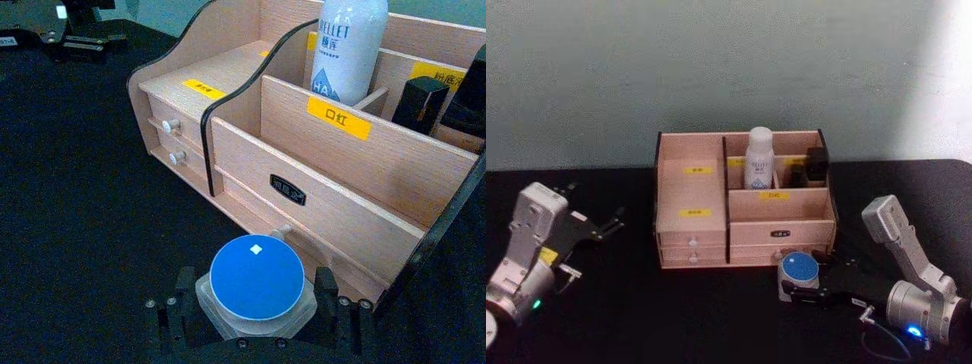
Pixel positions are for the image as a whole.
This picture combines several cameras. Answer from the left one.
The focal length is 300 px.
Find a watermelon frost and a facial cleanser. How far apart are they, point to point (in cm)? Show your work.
Watermelon frost: pixel (257, 283), depth ≈ 16.4 cm
Facial cleanser: pixel (349, 49), depth ≈ 19.8 cm
Offset across the image ≈ 15.7 cm
Depth offset = 19.8 - 16.4 = 3.4 cm
Straight-line distance = √(offset across the image² + depth offset²) = √(15.7² + 3.4²) = 16.1 cm
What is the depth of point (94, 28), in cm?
70.4
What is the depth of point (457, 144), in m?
0.179
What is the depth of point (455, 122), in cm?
17.4
